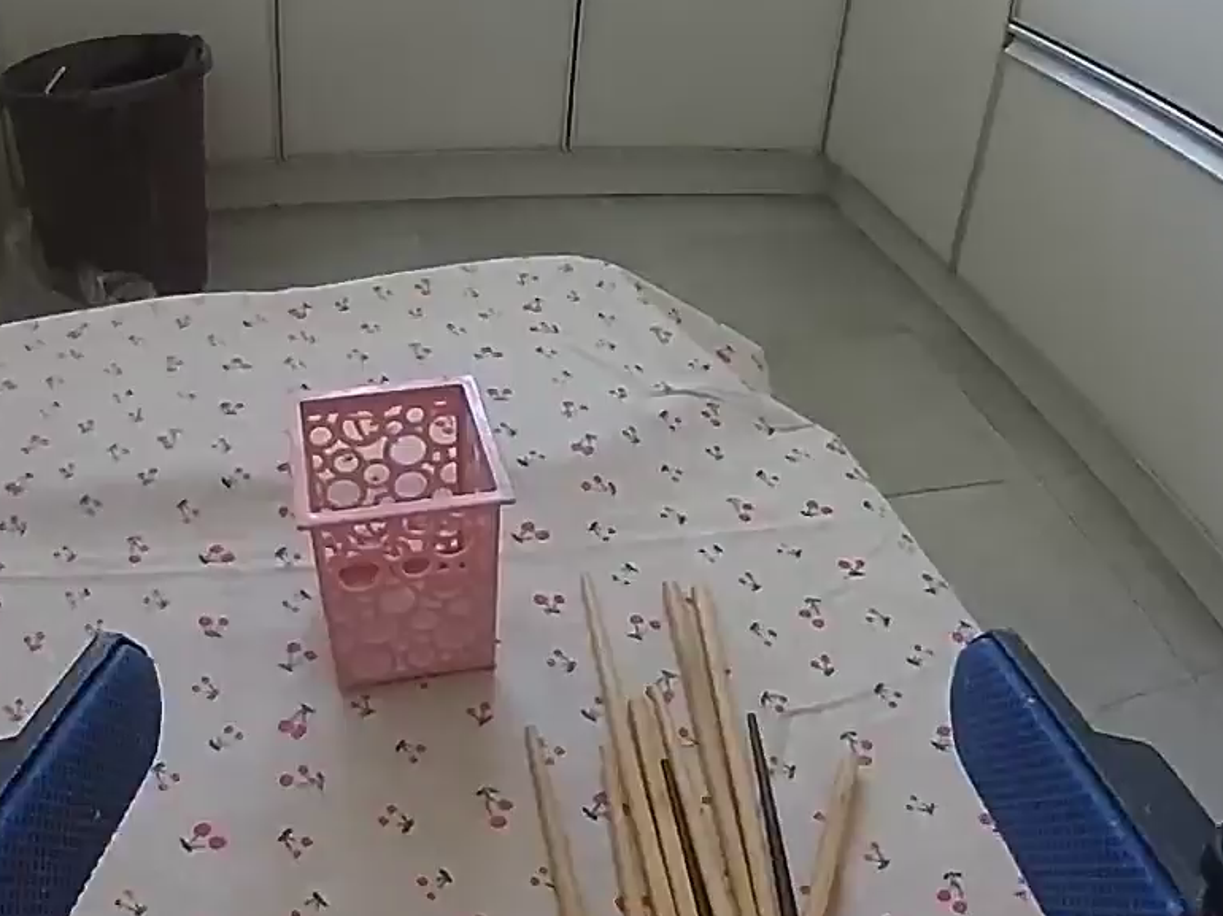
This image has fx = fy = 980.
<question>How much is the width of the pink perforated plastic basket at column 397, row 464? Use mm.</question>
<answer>70 mm</answer>
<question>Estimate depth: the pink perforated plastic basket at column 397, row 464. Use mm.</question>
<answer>409 mm</answer>
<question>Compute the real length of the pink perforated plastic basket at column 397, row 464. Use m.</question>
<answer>0.120 m</answer>
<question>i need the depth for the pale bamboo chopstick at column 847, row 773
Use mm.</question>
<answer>355 mm</answer>
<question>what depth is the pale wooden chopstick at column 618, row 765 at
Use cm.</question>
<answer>36.2 cm</answer>
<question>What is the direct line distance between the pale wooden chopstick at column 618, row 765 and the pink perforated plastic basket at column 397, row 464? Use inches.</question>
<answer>6.1 in</answer>
